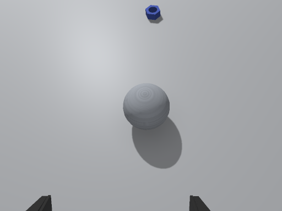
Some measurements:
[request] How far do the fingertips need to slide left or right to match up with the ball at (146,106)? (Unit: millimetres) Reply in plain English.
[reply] The off-center distance of the ball at (146,106) from the gripper centerline is 20 millimetres to the right.
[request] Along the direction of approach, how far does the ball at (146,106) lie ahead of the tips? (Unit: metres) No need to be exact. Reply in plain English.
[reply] Measured along the approach axis, the fingertips are short of the ball at (146,106) by 0.21 metres.
